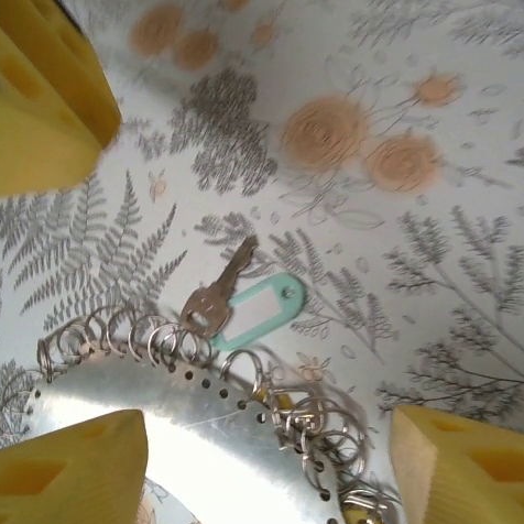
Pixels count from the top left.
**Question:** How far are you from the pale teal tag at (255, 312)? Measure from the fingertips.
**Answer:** 10.0 centimeters

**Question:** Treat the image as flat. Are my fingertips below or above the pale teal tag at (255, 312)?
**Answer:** below

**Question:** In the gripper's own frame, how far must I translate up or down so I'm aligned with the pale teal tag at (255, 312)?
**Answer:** 2.9 centimeters down

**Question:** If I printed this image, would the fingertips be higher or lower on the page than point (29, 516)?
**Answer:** higher

